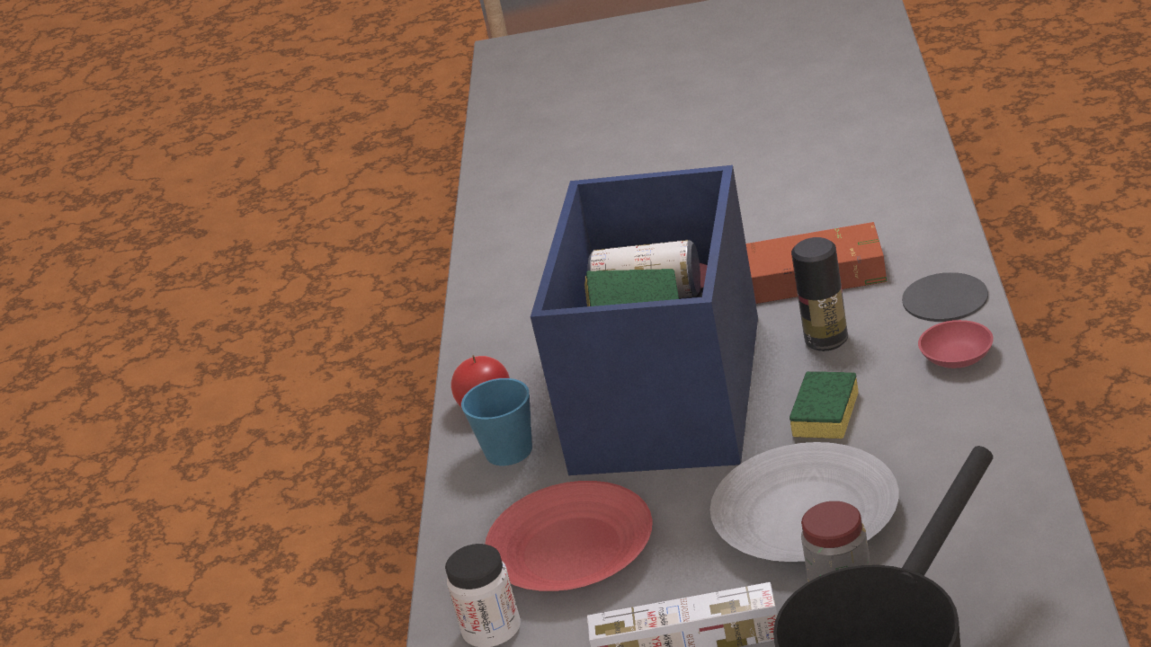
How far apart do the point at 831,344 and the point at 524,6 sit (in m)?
1.262

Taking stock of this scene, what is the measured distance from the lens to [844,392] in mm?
2206

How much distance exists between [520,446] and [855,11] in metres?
1.206

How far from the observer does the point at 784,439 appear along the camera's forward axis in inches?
86.63

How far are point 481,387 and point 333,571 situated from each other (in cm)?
112.4

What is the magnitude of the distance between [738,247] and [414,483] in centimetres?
131.9

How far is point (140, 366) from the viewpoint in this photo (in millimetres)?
3996

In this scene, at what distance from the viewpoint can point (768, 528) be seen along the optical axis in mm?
2067

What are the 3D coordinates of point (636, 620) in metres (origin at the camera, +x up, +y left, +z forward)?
(-0.296, -0.060, 1.923)

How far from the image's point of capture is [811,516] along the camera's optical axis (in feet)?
6.287

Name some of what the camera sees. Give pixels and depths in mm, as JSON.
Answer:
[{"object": "coaster", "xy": [945, 296], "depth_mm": 2375}, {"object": "jar", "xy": [482, 596], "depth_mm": 1955}]

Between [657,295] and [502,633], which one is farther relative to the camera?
[657,295]

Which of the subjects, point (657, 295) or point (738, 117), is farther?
point (738, 117)

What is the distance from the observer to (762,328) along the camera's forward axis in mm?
2401

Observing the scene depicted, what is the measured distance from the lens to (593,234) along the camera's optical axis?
7.794 ft

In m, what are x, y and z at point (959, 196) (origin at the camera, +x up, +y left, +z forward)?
(0.170, -0.512, 2.577)

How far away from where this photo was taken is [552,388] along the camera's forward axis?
7.070 ft

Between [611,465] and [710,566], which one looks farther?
[611,465]
